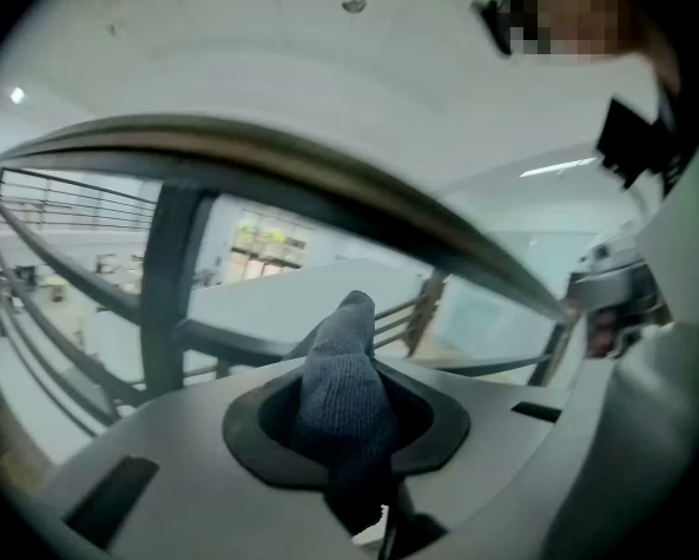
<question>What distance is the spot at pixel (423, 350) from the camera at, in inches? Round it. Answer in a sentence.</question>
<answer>Along the camera's viewing axis, the spot at pixel (423, 350) is 91 in out.</answer>
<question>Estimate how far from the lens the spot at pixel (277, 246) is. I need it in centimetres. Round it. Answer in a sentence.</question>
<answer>The distance between the lens and the spot at pixel (277, 246) is 629 cm.</answer>
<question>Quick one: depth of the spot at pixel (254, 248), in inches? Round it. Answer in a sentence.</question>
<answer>In camera coordinates, the spot at pixel (254, 248) has a depth of 237 in.</answer>
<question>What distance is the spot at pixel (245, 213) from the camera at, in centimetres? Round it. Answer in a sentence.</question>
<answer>Seen from the camera, the spot at pixel (245, 213) lies at a depth of 578 cm.</answer>
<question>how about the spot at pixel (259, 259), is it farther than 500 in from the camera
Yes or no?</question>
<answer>No</answer>
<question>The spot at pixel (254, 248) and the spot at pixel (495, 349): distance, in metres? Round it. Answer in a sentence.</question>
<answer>A string stretched from the spot at pixel (254, 248) to the spot at pixel (495, 349) would measure 7.32 m.</answer>
